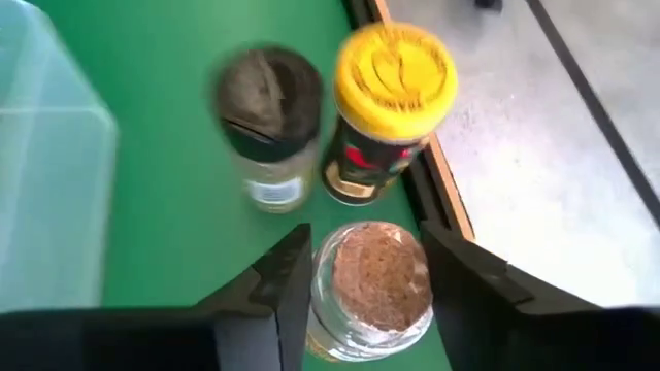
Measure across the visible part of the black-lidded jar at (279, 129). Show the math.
True size ≈ 3.8 cm
Edges: (220, 125), (317, 132)
Size in the image = sqrt((317 - 220)^2 + (132 - 125)^2) = 97 px
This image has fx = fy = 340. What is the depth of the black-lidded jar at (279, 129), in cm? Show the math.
Depth = focal length * true size / size in the image = 340 * 3.8 / 97 = 13.3 cm
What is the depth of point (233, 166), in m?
0.232
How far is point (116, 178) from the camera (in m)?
0.221
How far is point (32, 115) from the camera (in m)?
0.142
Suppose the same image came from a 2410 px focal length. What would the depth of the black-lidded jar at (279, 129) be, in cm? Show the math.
Depth = focal length * true size / size in the image = 2410 * 3.8 / 97 = 94.4 cm
